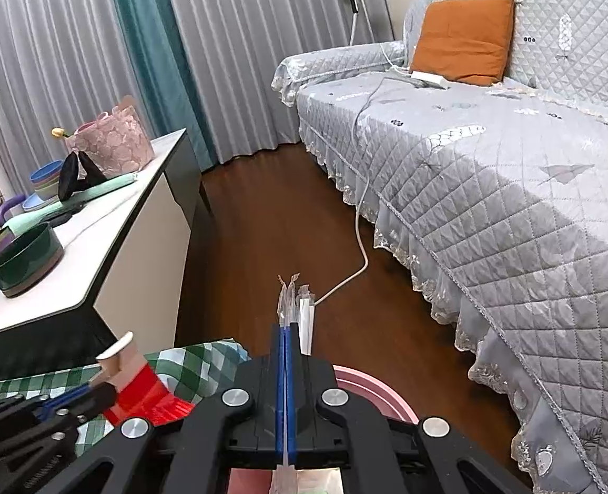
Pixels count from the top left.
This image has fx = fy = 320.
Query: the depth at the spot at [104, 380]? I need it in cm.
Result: 17.3
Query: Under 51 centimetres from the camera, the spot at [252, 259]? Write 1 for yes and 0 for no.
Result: 0
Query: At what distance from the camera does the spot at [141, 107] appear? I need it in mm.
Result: 1726
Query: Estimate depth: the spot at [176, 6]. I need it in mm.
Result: 1459
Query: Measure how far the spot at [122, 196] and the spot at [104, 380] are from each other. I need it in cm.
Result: 54.6
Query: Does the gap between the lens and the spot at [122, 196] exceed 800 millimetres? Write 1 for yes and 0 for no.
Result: 0
